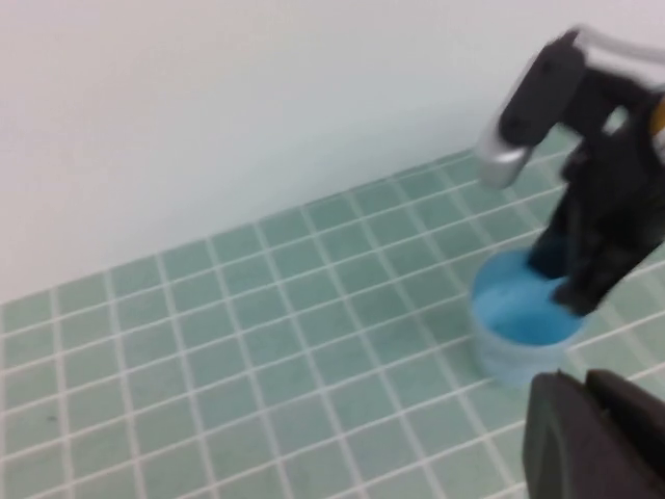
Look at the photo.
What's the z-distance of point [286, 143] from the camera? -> Close to 60.4 cm.
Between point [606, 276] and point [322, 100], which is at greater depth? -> Looks like point [322, 100].
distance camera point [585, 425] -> Point [585, 425] sits about 9.0 cm away.
